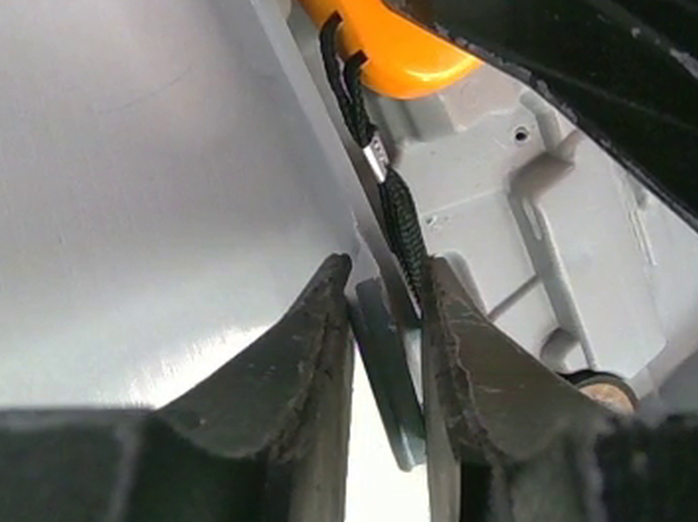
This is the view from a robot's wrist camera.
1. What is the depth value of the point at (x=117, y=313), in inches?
The point at (x=117, y=313) sits about 5.8 inches away.
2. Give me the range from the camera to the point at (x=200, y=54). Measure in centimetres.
Close to 14.2 centimetres.
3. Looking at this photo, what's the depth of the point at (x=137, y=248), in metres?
It's 0.145 metres away.
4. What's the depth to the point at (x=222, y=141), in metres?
Roughly 0.148 metres.
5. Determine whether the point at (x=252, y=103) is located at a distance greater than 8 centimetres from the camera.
yes
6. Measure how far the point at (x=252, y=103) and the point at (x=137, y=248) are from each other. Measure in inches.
approx 1.4 inches
